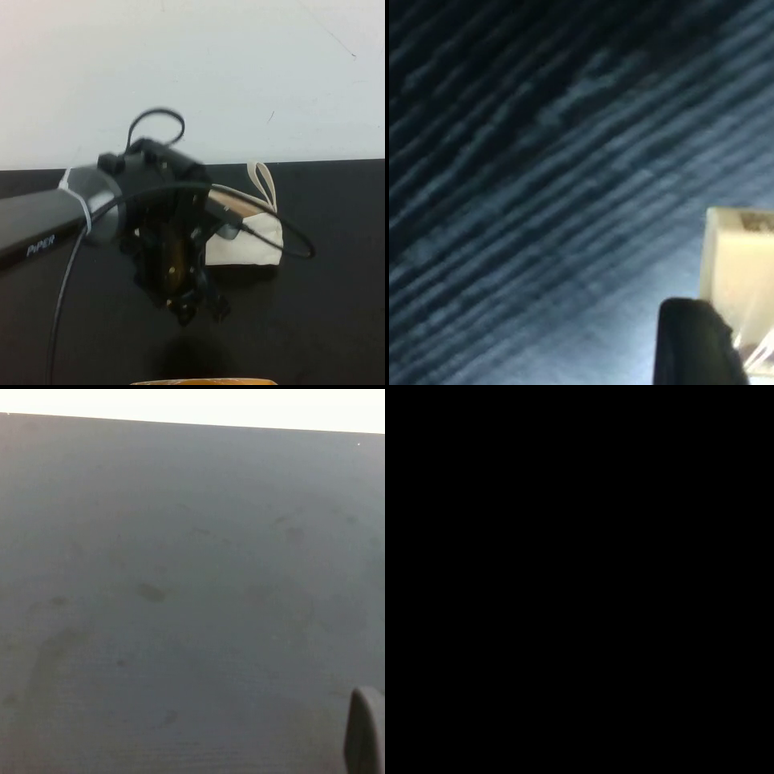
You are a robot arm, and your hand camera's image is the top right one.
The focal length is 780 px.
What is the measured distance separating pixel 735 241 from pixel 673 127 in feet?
0.188

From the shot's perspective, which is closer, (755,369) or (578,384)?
(755,369)

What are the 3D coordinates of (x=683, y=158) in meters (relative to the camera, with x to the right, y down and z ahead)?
(0.021, -0.007, 0.163)

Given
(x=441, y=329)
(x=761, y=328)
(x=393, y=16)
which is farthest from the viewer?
(x=441, y=329)

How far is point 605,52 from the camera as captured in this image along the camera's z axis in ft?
0.509

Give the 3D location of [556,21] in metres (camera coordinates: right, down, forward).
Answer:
(-0.005, -0.033, 0.152)

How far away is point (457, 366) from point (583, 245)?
0.138 ft

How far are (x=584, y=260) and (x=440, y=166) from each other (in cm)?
3.7

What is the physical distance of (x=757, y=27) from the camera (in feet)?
0.506

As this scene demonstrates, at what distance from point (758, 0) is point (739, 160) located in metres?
0.032

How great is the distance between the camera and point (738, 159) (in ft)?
0.534

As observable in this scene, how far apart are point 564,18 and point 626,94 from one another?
2.0cm

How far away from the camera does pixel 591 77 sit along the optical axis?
0.515 ft

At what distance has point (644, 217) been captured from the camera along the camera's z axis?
16.7cm

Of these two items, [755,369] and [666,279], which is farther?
[666,279]

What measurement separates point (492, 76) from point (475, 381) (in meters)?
0.072

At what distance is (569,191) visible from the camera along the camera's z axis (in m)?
0.166

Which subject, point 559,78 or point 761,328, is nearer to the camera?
point 761,328

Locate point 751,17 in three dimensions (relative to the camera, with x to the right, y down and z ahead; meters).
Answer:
(0.032, -0.034, 0.153)

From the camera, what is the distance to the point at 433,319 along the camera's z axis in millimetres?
177

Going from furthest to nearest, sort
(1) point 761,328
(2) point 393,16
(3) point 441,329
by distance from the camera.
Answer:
(3) point 441,329 > (2) point 393,16 > (1) point 761,328

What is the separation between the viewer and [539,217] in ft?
0.551

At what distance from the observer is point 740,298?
0.358ft
